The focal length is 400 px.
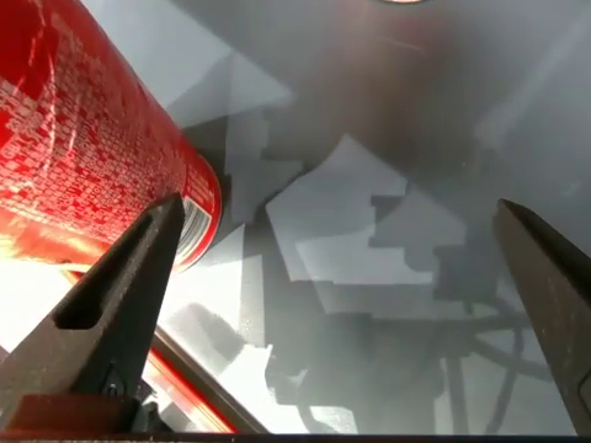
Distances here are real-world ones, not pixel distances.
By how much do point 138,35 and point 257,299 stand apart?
0.171m

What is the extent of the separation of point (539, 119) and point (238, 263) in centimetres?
16.8

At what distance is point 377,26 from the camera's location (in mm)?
220

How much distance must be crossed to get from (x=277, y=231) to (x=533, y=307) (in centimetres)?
12.0

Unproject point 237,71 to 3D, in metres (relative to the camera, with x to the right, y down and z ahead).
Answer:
(-0.032, -0.083, 0.225)

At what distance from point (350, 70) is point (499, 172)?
0.305ft

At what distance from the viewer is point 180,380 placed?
18.0 cm

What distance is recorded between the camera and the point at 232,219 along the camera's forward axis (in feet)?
0.658

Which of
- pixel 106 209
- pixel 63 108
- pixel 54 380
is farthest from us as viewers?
pixel 106 209

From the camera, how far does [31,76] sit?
81 mm

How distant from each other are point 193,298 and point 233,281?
0.020m

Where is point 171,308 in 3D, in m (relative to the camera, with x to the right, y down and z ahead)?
(-0.057, 0.041, 0.191)

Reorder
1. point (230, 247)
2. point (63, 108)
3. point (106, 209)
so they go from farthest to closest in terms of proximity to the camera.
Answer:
point (230, 247) > point (106, 209) > point (63, 108)

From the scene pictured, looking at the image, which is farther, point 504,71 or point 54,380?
point 504,71

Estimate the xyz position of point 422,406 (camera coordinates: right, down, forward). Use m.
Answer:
(0.055, 0.080, 0.170)

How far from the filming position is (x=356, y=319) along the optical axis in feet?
0.596

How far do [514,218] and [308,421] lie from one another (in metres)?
0.122

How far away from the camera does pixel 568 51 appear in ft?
0.681

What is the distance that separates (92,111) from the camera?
0.099m

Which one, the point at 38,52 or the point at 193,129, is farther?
the point at 193,129

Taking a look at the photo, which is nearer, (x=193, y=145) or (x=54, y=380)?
(x=54, y=380)

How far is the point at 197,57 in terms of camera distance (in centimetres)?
23.1

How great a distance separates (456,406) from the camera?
17.0cm
